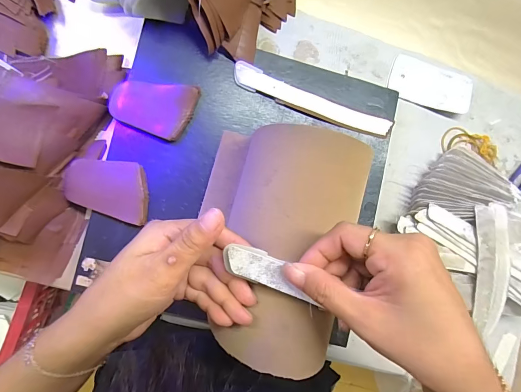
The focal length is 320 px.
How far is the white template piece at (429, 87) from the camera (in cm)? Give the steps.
Opposite edges: (390, 72), (470, 100)
Actual size ≈ 10.7 cm
Size in pixels = √((470 − 390)² + (100 − 72)²) = 85 px
Depth = focal length × actual size ÷ size in pixels = 320 × 10.7 ÷ 85 = 40.3 cm
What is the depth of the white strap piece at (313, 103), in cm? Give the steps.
Opposite edges: (234, 70), (387, 133)
Actual size ≈ 18.7 cm
Size in pixels = √((387 − 234)² + (133 − 70)²) = 165 px
Depth = focal length × actual size ÷ size in pixels = 320 × 18.7 ÷ 165 = 36.3 cm
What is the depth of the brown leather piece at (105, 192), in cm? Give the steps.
Opposite edges: (63, 191), (148, 191)
Actual size ≈ 8.8 cm
Size in pixels = 148 − 63 = 85 px
Depth = focal length × actual size ÷ size in pixels = 320 × 8.8 ÷ 85 = 33.1 cm
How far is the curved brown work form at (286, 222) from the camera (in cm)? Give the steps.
Opposite edges: (316, 127), (259, 371)
Actual size ≈ 19.1 cm
Size in pixels = √((316 − 259)² + (371 − 127)²) = 251 px
Depth = focal length × actual size ÷ size in pixels = 320 × 19.1 ÷ 251 = 24.4 cm
